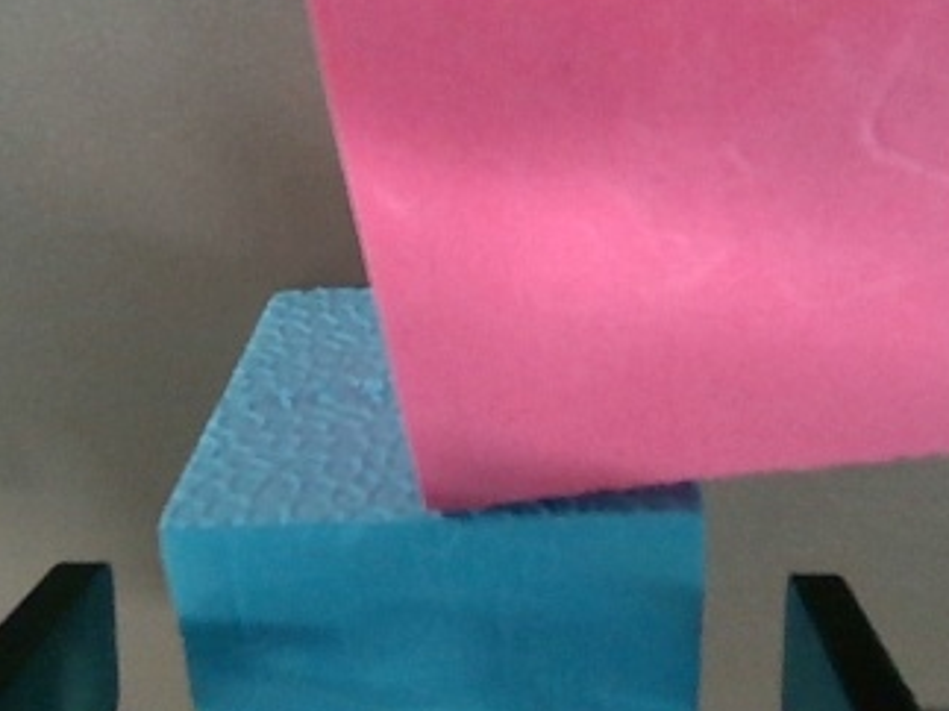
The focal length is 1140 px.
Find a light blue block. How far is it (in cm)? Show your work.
Pixel: (445, 703)
Endpoints: (174, 592), (700, 592)
Apparent span = 700 - 174 = 526 px
True span ≈ 5.8 cm
Depth = focal length × true span / apparent span = 1140 × 5.8 / 526 = 12.6 cm
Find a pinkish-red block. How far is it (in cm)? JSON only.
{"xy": [653, 86], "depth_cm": 10.3}
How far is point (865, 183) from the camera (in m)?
0.106
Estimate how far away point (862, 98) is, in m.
0.103
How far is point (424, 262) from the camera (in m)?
0.109
